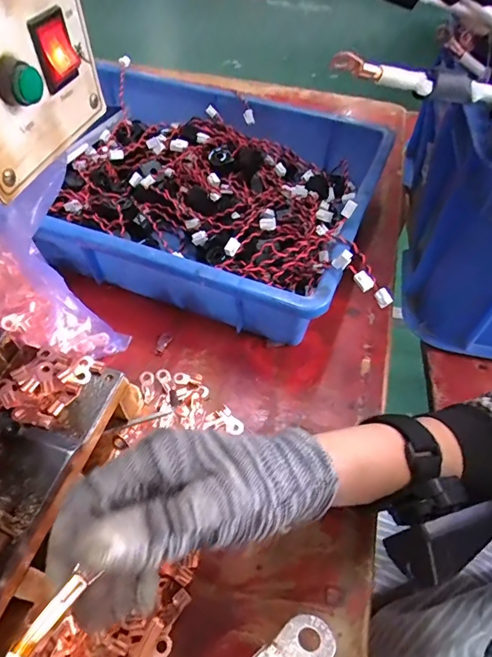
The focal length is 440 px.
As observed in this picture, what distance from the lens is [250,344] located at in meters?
0.399

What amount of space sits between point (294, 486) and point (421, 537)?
0.083 metres

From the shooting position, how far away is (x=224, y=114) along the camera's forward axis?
530 millimetres

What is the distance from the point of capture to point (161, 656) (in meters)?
0.258

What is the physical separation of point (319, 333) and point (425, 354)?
0.126m

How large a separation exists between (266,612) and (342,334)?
22.9 centimetres

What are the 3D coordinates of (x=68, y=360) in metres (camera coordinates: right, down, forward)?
(-0.124, 0.023, 0.305)

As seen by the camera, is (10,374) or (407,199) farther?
(407,199)

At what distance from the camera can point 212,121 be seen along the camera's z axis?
0.539 meters

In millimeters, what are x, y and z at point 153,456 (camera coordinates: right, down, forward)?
(-41, 56, 193)

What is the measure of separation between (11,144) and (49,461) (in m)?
0.171

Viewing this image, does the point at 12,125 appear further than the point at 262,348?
No

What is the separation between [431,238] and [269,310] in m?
0.239

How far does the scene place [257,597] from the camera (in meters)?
0.277

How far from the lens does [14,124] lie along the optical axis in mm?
204

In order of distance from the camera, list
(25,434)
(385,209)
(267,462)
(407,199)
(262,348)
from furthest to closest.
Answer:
(407,199), (385,209), (262,348), (25,434), (267,462)

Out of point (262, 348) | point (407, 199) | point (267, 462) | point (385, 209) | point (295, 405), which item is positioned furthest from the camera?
point (407, 199)

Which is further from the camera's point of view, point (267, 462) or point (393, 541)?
point (393, 541)

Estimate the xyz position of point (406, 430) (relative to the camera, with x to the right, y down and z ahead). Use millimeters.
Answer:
(98, 62, 267)

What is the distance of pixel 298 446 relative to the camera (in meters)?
0.219

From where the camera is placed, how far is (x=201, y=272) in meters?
0.342

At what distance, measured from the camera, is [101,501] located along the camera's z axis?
0.186m

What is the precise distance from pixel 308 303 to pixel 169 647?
0.238 meters
